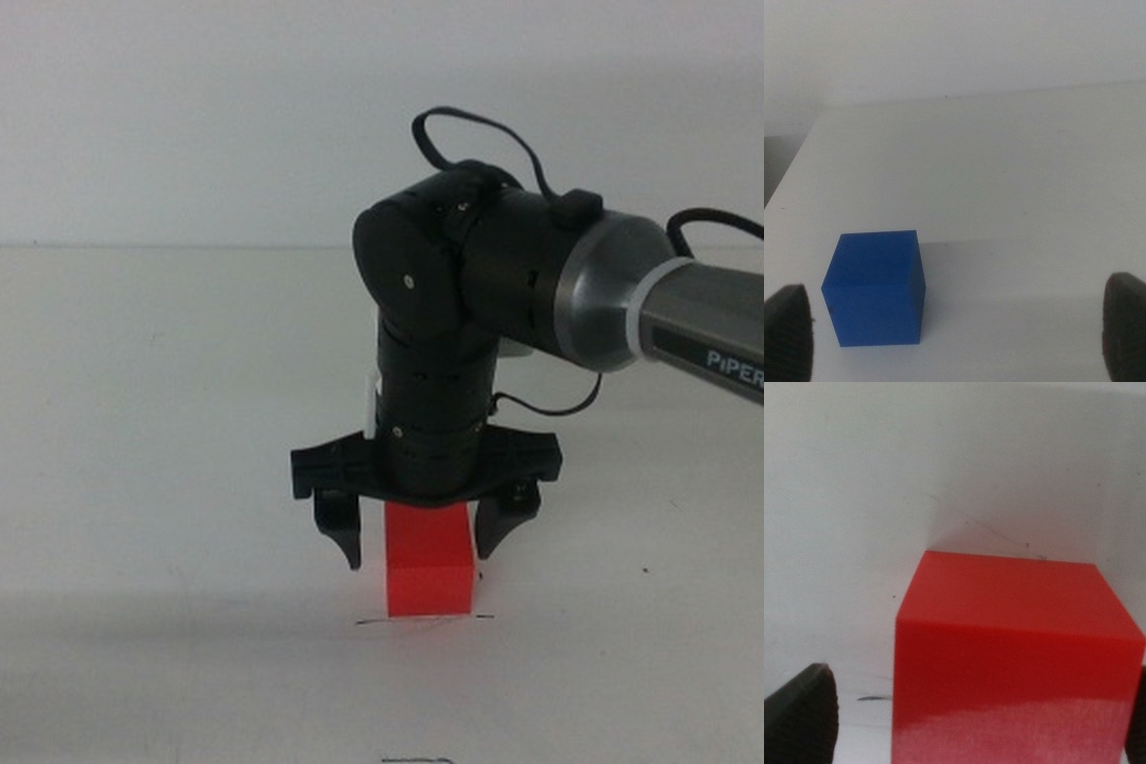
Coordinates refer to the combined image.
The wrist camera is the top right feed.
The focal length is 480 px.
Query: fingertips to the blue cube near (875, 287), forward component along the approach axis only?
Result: 4.6 in
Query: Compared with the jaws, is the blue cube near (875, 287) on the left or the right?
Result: Left
